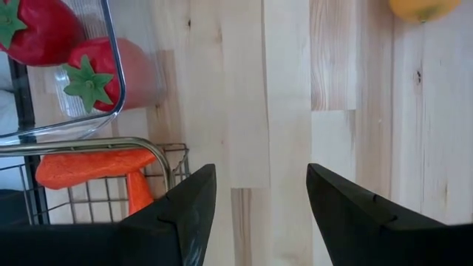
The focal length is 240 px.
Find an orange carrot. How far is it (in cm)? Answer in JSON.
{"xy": [66, 170], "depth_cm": 24.4}
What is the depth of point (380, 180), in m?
0.241
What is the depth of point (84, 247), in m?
0.036
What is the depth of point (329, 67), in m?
0.236
